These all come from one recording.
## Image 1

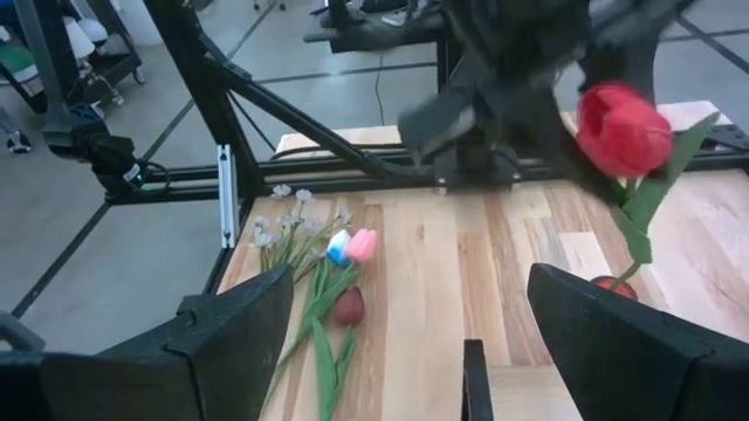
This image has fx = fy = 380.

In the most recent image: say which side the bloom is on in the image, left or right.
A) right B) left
A) right
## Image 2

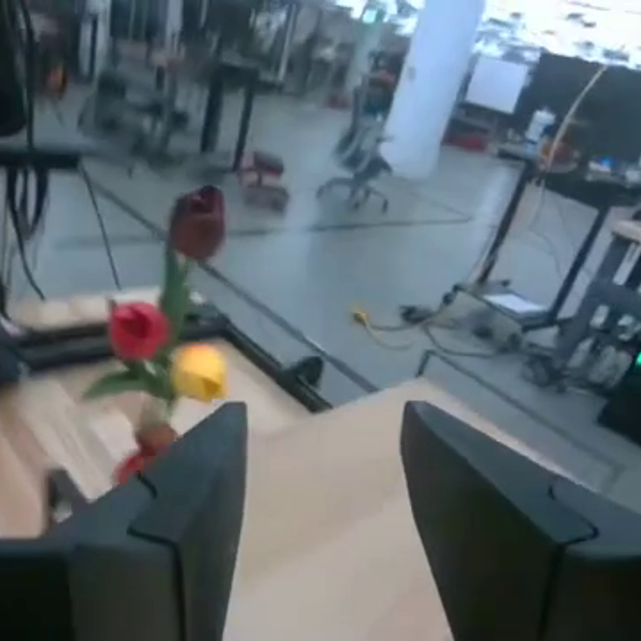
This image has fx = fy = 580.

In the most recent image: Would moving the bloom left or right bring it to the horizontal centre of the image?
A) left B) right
B) right
